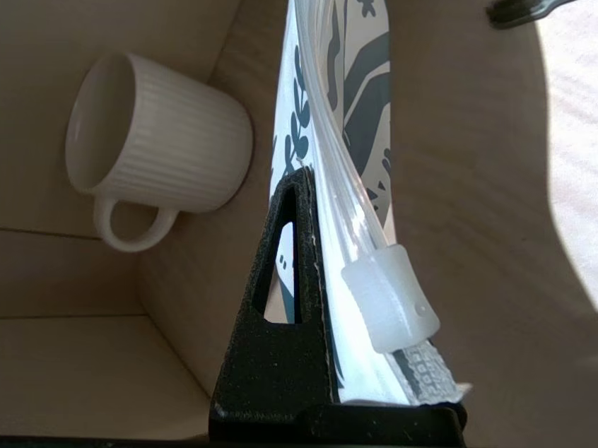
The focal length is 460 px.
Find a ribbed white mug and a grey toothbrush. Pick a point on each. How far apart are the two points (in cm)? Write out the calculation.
Ribbed white mug: pixel (160, 132), depth: about 26.6 cm
Grey toothbrush: pixel (531, 3), depth: about 20.8 cm
Difference across the image: about 18.9 cm
Depth difference = 26.6 - 20.8 = 5.8 cm
Total distance = sqrt(difference across the image^2 + depth difference^2) = sqrt(18.9^2 + 5.8^2) = 19.8 cm
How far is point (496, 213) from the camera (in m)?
0.21
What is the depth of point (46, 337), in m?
0.31
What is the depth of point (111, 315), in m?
0.36
